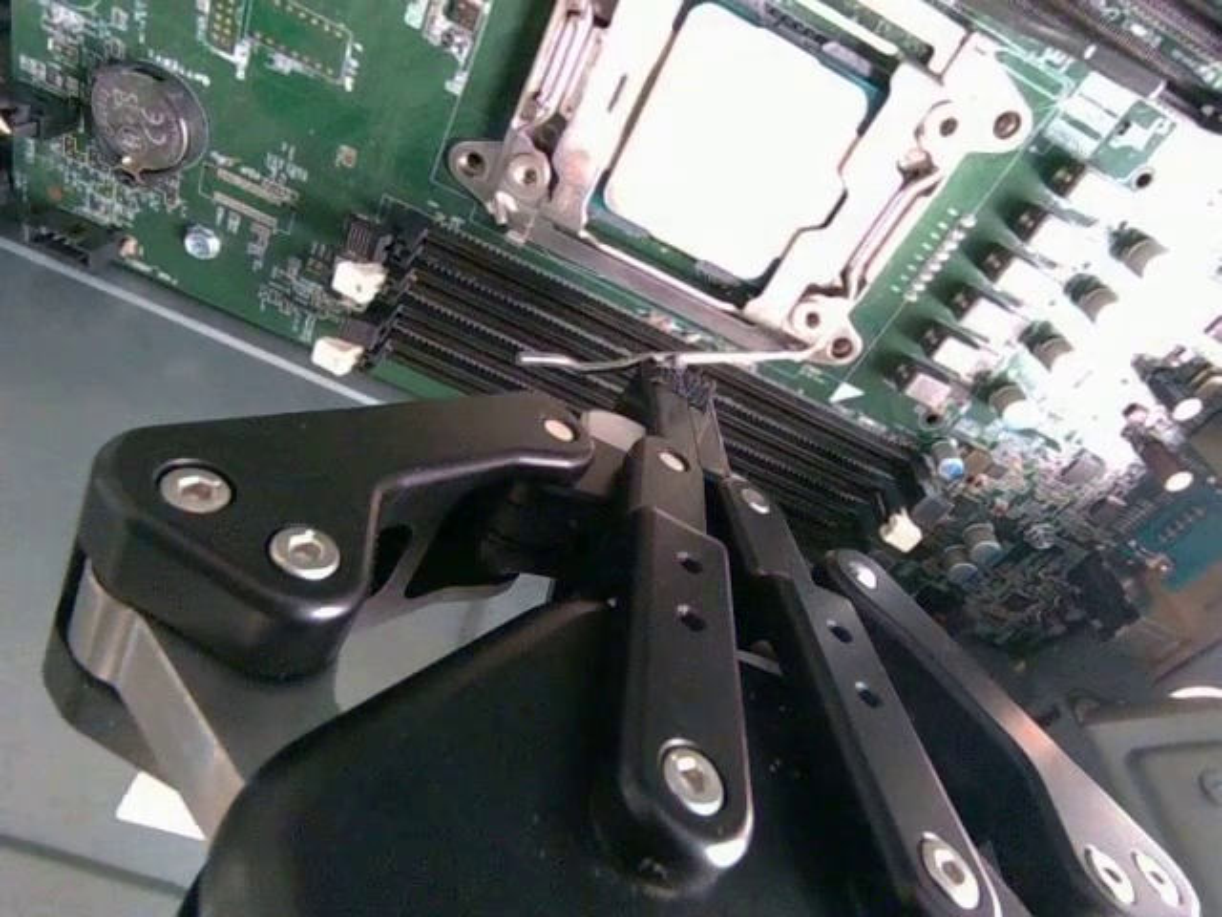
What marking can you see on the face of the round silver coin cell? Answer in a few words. Stamped lettering, including a CE mark
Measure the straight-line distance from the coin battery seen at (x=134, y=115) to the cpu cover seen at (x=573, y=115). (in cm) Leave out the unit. 9.3
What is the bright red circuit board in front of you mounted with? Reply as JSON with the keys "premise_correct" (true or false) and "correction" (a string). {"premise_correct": false, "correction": "The large circuit board in front of you is green, not bright red."}
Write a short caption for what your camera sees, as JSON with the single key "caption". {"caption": "A black robotic hand reaches over a computer motherboard, its fingertips at a thin metal rod beside the processor socket."}
